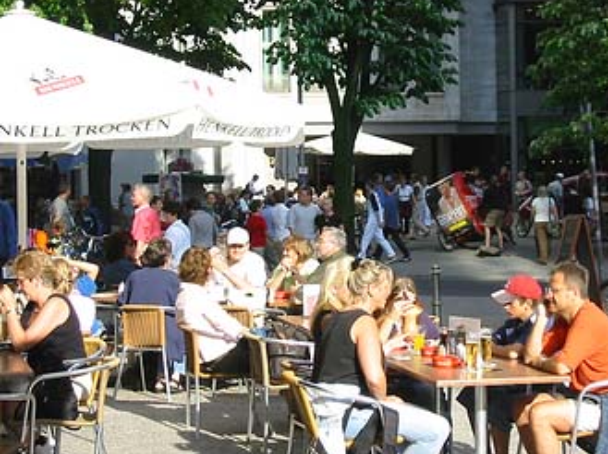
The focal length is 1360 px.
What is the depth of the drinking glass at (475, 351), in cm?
790.6
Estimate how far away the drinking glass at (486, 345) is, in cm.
810.9
